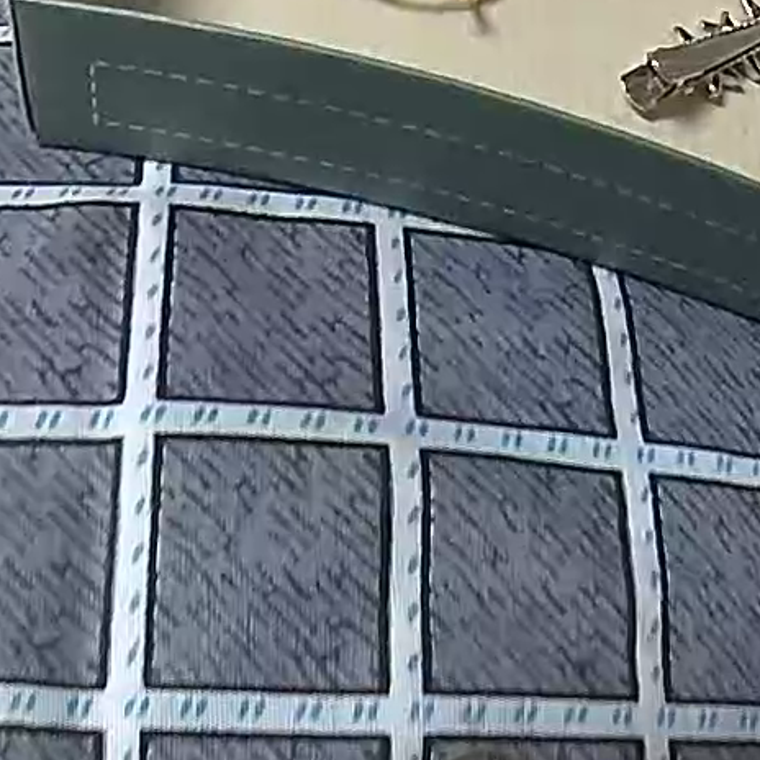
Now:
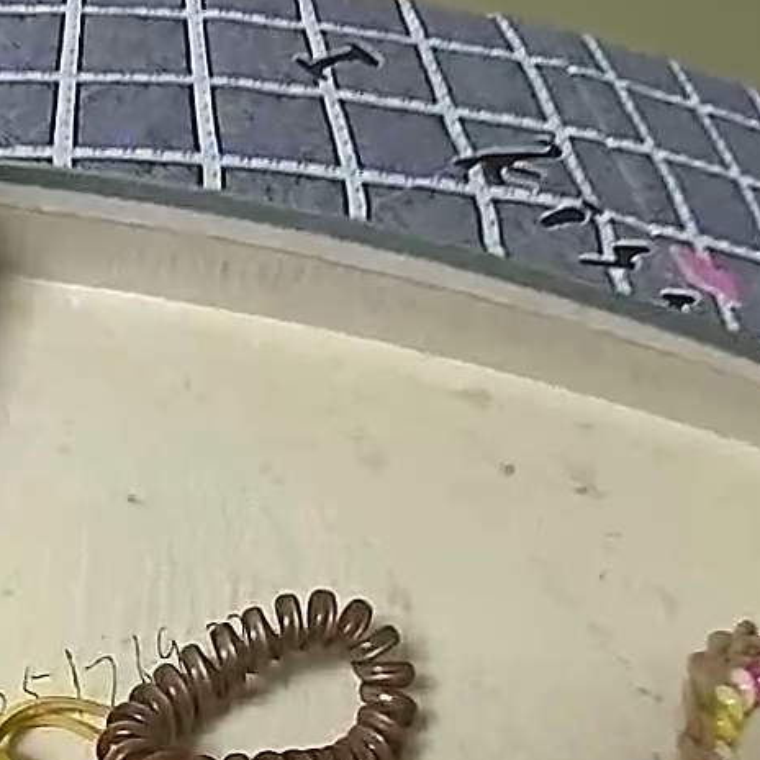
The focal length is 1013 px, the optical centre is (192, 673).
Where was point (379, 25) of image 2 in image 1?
out of view
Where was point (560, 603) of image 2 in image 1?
out of view
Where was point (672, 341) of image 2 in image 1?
out of view
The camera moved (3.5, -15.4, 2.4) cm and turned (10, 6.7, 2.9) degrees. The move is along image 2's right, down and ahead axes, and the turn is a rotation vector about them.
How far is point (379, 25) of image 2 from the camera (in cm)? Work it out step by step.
In image 1: out of view, so can't triangulate
Depth ≈ 29.2 cm
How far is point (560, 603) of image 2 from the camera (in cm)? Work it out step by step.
In image 1: out of view, so can't triangulate
Depth ≈ 20.6 cm
